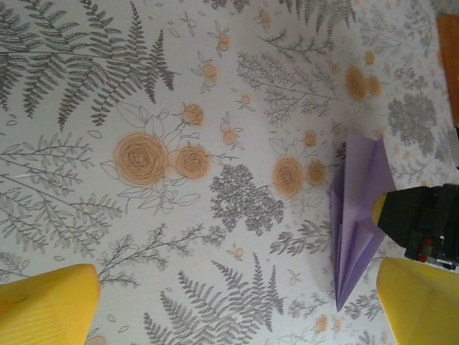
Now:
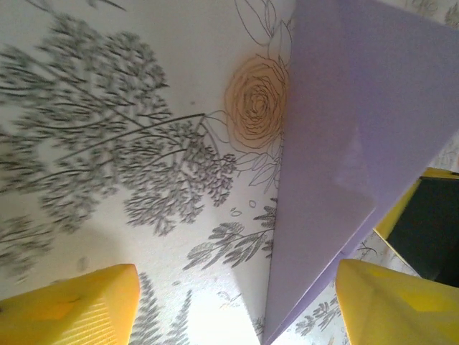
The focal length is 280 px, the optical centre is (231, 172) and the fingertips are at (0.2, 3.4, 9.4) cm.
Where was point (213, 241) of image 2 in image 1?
[280, 240]
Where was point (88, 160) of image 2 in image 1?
[233, 206]
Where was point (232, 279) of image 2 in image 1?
[293, 263]
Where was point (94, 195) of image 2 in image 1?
[235, 218]
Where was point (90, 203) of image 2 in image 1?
[235, 221]
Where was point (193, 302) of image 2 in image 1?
[277, 272]
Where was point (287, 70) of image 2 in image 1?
[297, 161]
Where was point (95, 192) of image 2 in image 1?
[236, 217]
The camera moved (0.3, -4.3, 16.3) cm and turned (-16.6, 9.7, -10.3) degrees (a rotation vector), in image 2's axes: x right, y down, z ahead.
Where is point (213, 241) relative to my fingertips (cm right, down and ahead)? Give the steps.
Match in image 1: (280, 240)
Lens distortion: small
Corrected for the turn = (280, 240) rotated by (16.6, -9.7, 10.3) degrees = (226, 161)
Disparity in y = 161 - 241 = -80 px
Pixels from centre = 161 - 172 = -11 px
Depth = (focal length * move down - pixels from centre * move ahead) / disparity = (280 * (-4.3) - (-11) * 16.3) / (-80) = (-1204 - (-179.3)) / (-80) = -1024.7 / (-80) = 12.8 cm
Right of the camera = (x - centre x) * depth / focal length = (213 - 231) * 12.8 / 280 = -0.8 cm
Down from the camera = (y - centre y) * depth / focal length = (241 - 172) * 12.8 / 280 = 3.2 cm
From the fingertips = (right, down, depth) - fingertips = (-0.8, 3.2, 12.8) - (0.2, 3.4, 9.4) = (-1.0, -0.2, 3.4) cm
Between the fingers? no
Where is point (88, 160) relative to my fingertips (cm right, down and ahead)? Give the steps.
Match in image 1: (233, 206)
Lens distortion: small
Corrected for the turn = (233, 206) rotated by (16.6, -9.7, 10.3) degrees = (186, 120)
Disparity in x = 186 - 88 = 98 px
Pixels from centre = 186 - 231 = -45 px
Depth = (focal length * move right - pixels from centre * move ahead) / disparity = (280 * 0.3 - (-45) * 16.3) / 98 = (84 - (-733.5)) / 98 = 817.5 / 98 = 8.3 cm
Right of the camera = (x - centre x) * depth / focal length = (88 - 231) * 8.3 / 280 = -4.2 cm
Down from the camera = (y - centre y) * depth / focal length = (160 - 172) * 8.3 / 280 = -0.4 cm
From the fingertips = (right, down, depth) - fingertips = (-4.2, -0.4, 8.3) - (0.2, 3.4, 9.4) = (-4.4, -3.8, -1.1) cm
Between the fingers? no
